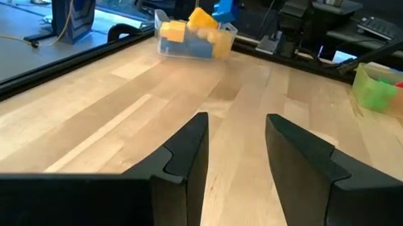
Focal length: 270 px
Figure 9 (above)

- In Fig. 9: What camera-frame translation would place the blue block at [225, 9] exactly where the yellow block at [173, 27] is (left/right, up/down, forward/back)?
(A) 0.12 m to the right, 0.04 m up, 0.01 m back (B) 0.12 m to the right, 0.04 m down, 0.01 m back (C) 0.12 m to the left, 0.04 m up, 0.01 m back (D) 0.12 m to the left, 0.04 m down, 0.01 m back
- D
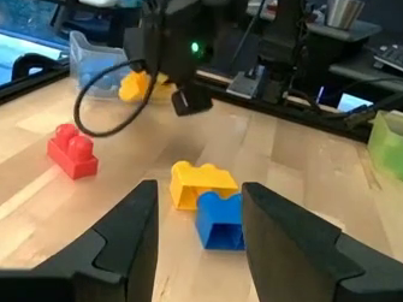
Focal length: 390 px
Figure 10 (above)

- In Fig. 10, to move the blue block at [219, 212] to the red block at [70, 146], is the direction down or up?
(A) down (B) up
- B
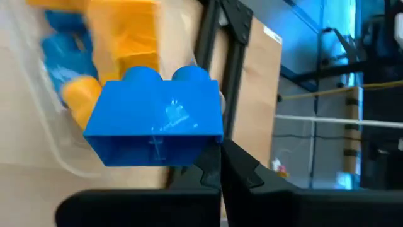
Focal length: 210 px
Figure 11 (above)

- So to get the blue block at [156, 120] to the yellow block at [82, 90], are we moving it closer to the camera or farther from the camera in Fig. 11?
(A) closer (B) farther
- B
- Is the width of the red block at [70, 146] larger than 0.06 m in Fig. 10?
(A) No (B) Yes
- A
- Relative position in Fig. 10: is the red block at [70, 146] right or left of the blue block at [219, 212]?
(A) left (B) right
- A
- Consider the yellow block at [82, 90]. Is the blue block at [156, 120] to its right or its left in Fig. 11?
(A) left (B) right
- B
